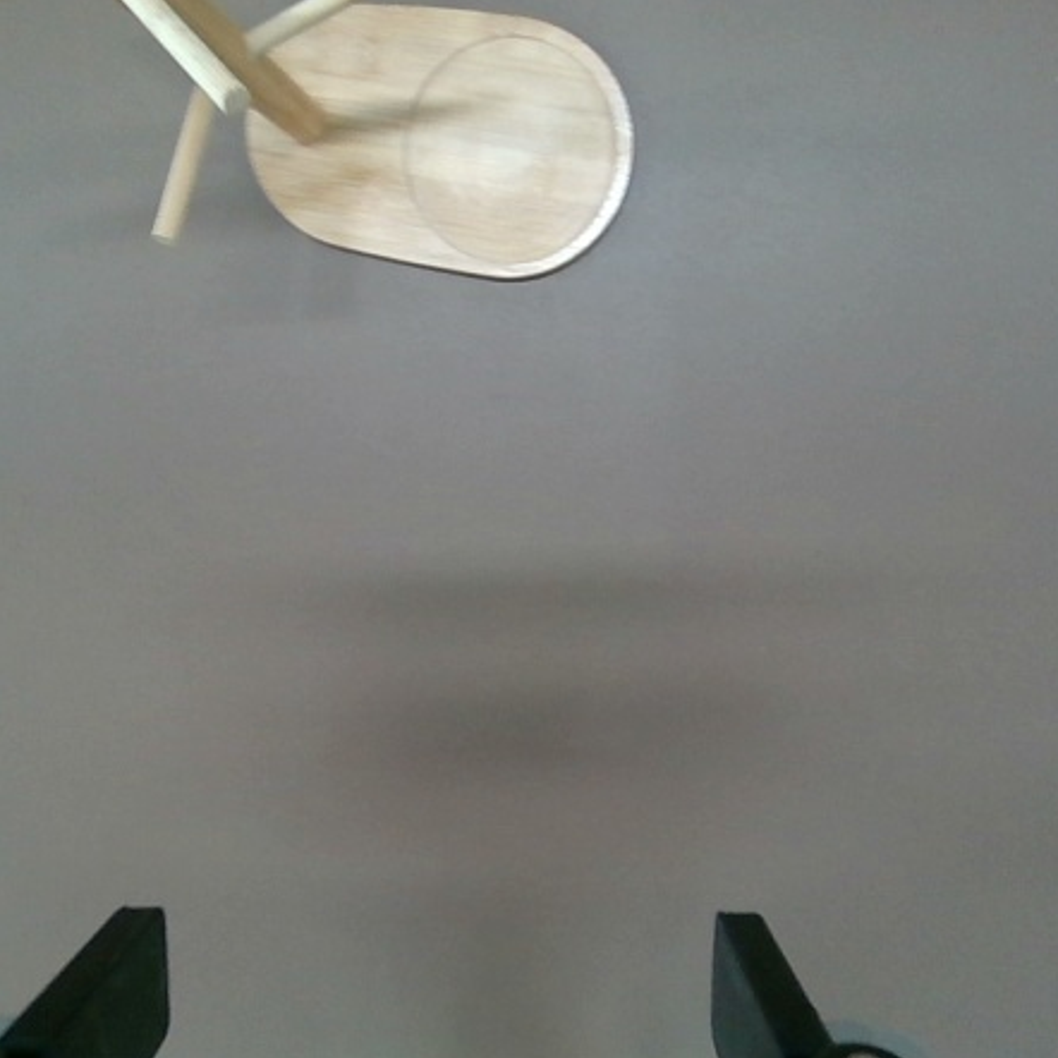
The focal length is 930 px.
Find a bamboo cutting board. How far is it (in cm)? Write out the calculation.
Position in the image: (477, 149)
Opposite edges: (329, 115), (631, 170)
Apparent size = √((631 - 329)² + (170 - 115)²) = 307 px
Real size ≈ 17.4 cm
Distance = focal length × real size / apparent size = 930 × 17.4 / 307 = 52.7 cm
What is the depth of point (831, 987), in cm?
62.8
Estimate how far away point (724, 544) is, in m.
0.564
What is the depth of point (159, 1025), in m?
0.147
